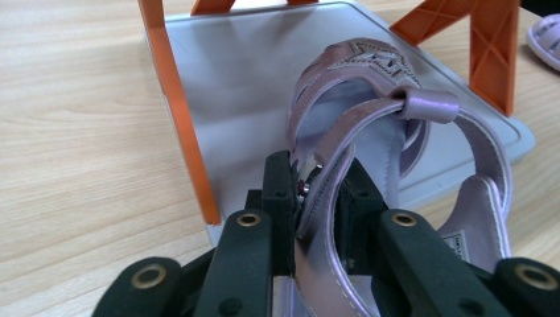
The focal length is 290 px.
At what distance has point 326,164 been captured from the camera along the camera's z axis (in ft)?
0.271

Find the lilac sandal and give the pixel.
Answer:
(369, 132)

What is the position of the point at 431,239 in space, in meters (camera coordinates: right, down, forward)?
(0.033, 0.018, 0.063)

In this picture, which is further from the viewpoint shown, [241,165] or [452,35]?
[452,35]

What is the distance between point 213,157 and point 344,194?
0.358 ft

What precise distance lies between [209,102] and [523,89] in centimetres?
29.0

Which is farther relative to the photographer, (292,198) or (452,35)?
(452,35)

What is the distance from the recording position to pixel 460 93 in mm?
238

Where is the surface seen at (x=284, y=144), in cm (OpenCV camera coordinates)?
(0.3, -0.9, 18.7)

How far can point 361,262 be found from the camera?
79 millimetres

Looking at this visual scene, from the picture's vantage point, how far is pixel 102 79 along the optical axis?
0.224 m

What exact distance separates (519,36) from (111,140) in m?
0.451

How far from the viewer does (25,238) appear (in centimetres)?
14.2

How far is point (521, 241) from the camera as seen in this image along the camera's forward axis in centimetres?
16.6

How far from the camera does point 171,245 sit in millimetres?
146

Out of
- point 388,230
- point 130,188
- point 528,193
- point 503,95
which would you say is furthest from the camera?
point 503,95

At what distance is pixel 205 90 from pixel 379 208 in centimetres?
17.3

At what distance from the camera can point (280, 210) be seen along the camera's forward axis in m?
0.077
